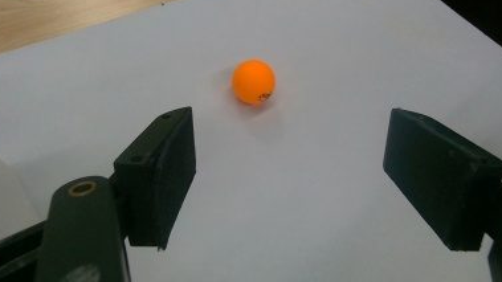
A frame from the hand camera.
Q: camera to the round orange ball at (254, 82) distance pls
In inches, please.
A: 9.9 inches
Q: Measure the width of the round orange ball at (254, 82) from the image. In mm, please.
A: 40 millimetres
